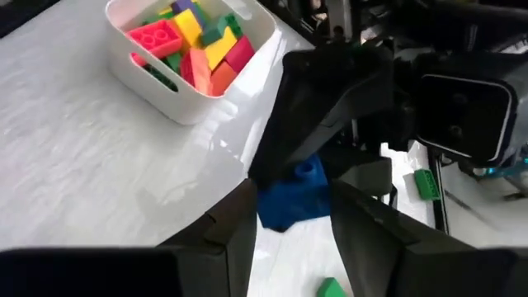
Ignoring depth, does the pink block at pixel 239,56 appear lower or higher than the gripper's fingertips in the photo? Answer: higher
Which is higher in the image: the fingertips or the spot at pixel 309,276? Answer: the fingertips
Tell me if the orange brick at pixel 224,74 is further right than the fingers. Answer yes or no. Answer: no
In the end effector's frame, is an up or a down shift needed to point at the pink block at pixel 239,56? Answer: up
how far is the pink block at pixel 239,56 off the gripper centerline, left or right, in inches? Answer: left: 1.8 inches
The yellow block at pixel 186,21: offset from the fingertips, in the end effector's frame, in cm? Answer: left: 10.4 centimeters, then up: 8.5 centimeters, then forward: 25.5 centimeters
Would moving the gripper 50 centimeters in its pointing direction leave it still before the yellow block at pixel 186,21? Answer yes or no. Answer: no
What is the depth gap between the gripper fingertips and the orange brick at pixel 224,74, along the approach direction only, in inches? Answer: 10.1 inches
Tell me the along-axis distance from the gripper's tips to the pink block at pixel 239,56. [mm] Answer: 294 millimeters
